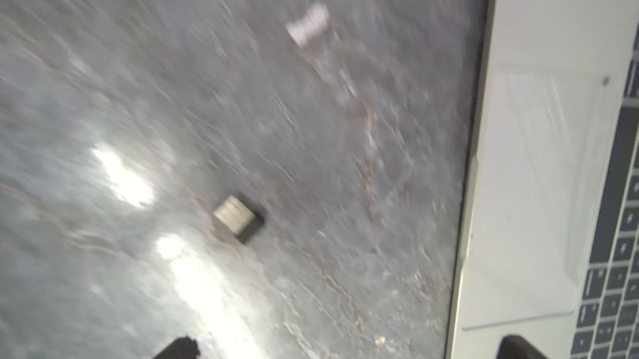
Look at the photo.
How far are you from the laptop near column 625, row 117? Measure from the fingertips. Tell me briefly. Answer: Straight-line range from the fingertips to the laptop near column 625, row 117: 0.206 meters.
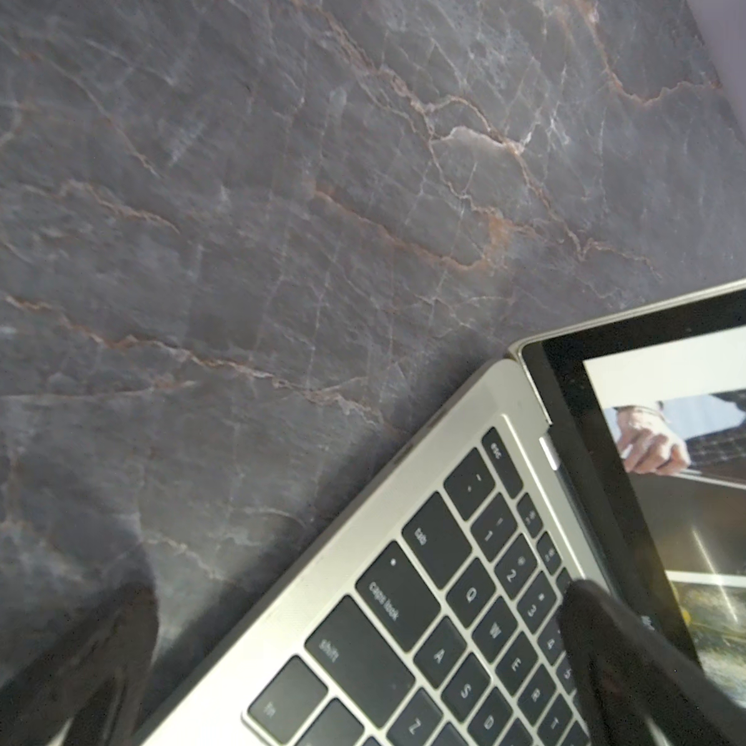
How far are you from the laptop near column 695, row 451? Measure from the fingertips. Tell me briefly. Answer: Straight-line range from the fingertips to the laptop near column 695, row 451: 0.114 meters.
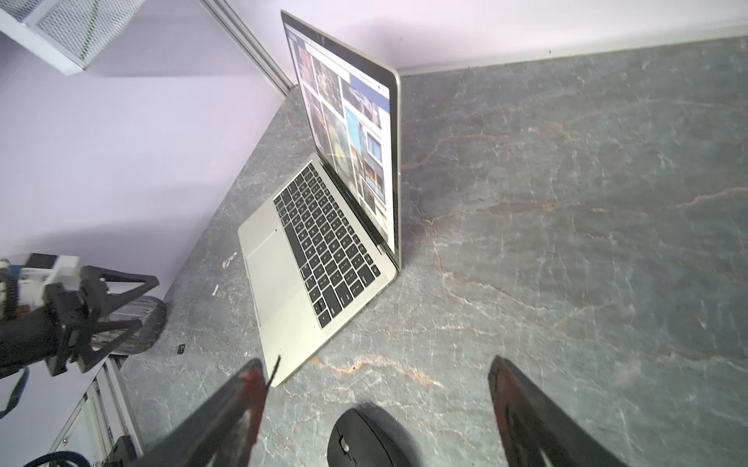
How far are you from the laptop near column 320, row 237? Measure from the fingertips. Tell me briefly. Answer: Straight-line range from the fingertips to the laptop near column 320, row 237: 0.323 meters.
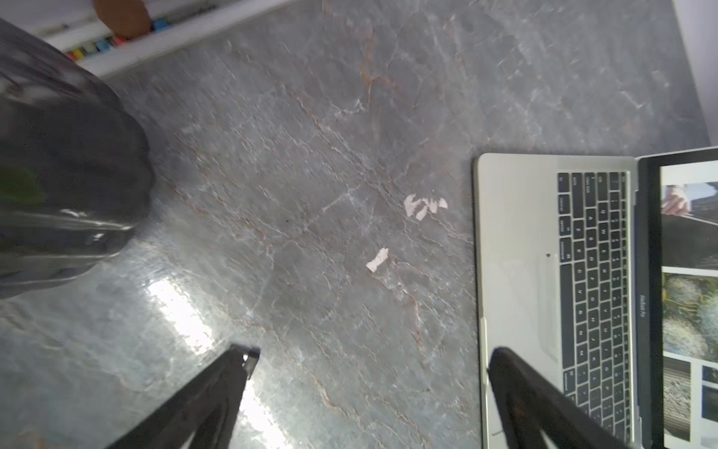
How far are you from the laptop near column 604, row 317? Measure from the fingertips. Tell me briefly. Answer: Straight-line range from the fingertips to the laptop near column 604, row 317: 0.303 meters.
